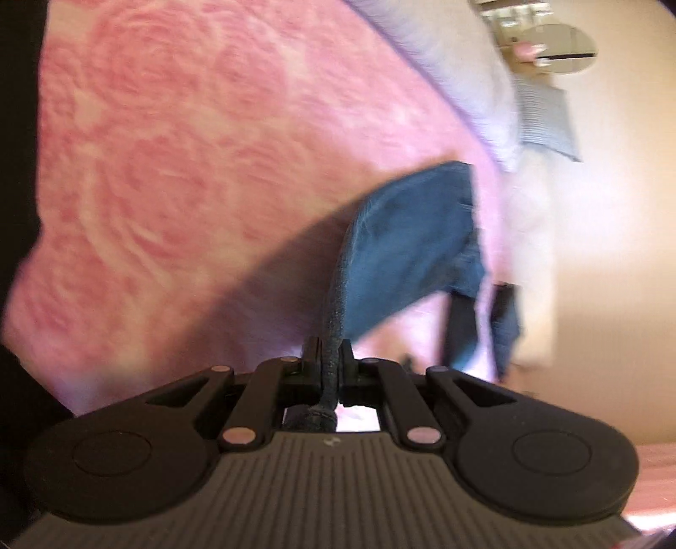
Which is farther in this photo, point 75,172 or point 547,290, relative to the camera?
point 547,290

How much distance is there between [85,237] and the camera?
17.3cm

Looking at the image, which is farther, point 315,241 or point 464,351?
point 464,351

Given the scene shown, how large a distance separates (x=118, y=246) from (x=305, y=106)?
0.267 metres

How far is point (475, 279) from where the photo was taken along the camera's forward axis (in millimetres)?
696

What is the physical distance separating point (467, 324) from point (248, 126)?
58.1 centimetres

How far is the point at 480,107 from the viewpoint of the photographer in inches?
29.21

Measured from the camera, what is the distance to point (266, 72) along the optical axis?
0.976 ft

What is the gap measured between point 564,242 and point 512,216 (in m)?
0.323

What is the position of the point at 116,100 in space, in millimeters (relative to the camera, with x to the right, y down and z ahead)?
(-179, -139, 180)

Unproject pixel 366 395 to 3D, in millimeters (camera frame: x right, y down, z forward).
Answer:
(10, 40, 96)

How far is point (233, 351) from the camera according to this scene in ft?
0.886

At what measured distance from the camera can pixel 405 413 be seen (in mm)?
67

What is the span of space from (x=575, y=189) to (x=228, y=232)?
1.518 metres

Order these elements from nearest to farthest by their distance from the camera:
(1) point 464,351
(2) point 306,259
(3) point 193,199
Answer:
1. (3) point 193,199
2. (2) point 306,259
3. (1) point 464,351

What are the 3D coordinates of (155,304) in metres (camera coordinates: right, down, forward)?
(-0.143, 0.026, 0.218)

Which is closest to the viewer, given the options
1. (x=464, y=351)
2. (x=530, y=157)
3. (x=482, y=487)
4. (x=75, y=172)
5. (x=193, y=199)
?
(x=482, y=487)

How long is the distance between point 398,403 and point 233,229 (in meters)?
0.245

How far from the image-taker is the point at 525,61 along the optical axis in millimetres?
984

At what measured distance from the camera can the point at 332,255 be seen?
37.6 centimetres

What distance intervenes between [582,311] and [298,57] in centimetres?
158.9

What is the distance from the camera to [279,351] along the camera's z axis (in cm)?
30.9

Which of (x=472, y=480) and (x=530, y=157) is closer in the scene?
(x=472, y=480)
